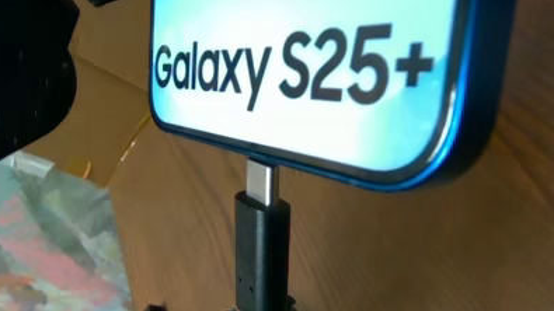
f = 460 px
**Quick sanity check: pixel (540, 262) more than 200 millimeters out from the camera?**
yes

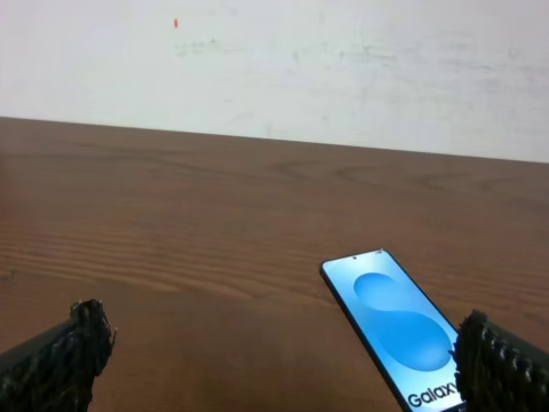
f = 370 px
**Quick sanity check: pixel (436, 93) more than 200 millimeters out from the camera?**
yes

